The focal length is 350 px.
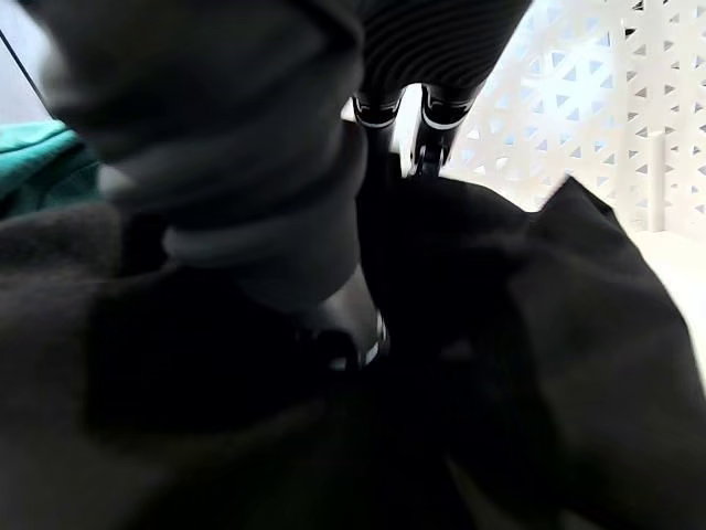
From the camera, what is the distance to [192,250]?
0.061 m

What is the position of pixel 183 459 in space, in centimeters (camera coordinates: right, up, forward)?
(-2.8, -3.3, 6.4)

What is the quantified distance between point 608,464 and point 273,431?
0.064 m

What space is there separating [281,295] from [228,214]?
0.022 m

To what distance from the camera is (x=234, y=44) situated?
4.2cm

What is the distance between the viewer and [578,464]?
0.224ft

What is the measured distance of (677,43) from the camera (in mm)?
147

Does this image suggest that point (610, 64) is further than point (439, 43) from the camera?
Yes

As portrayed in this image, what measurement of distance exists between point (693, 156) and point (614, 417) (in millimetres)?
160

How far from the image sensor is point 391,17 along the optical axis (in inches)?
2.74

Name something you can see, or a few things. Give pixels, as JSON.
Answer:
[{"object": "dark cloth", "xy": [528, 332]}]

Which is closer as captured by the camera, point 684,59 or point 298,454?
point 298,454

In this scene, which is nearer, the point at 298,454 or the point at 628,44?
the point at 298,454

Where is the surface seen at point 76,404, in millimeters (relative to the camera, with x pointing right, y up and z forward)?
(-51, -24, 68)

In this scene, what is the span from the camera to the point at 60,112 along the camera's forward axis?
0.049 metres

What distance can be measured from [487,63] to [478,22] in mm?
16

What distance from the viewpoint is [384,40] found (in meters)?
0.071

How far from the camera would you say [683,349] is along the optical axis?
0.079 meters
